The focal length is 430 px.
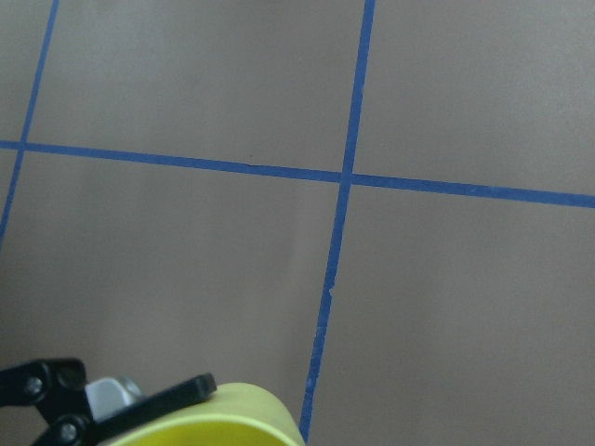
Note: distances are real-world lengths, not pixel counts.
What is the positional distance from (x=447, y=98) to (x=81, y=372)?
0.347 metres

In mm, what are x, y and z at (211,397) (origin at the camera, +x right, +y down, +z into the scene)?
(-31, 64, 155)

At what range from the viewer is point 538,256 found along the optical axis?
34.1 centimetres

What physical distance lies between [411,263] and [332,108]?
0.162 metres

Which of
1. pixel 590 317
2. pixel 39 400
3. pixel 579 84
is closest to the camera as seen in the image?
pixel 39 400

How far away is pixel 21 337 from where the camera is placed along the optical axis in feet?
1.546

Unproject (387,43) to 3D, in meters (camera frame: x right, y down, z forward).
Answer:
(0.084, -0.167, 0.400)

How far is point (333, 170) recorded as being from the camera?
15.68 inches

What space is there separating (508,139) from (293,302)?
232 millimetres

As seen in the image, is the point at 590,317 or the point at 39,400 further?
the point at 590,317

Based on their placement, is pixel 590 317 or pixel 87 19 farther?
pixel 87 19

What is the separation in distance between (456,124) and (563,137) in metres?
0.083

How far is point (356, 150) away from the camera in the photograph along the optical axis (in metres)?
0.395

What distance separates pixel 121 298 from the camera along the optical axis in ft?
1.454

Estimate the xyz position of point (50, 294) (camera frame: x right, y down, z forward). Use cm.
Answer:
(-27.1, 8.0, 46.9)

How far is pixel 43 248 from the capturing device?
0.481 m

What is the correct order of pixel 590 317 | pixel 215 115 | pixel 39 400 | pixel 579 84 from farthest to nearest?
pixel 215 115 > pixel 579 84 > pixel 590 317 > pixel 39 400

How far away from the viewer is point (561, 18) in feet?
1.183

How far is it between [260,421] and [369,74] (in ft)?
1.116

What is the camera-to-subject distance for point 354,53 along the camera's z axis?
16.07 inches

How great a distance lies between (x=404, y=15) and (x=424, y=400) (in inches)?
13.49

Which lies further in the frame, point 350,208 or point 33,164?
point 33,164

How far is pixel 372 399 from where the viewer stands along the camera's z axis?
36.1cm
